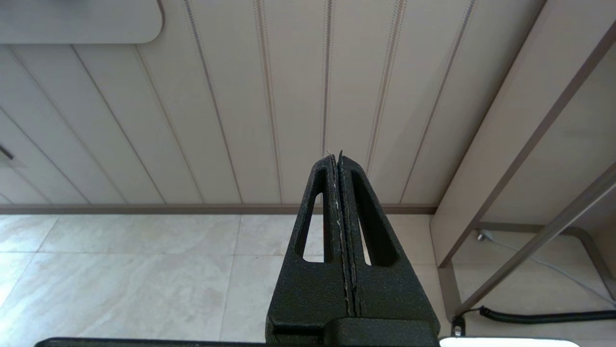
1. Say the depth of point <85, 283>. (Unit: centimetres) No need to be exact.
86
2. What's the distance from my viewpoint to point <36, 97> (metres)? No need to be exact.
0.67
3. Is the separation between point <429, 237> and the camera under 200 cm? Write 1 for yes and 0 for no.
1
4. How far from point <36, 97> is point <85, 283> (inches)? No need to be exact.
20
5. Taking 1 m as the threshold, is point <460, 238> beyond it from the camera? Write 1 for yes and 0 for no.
0
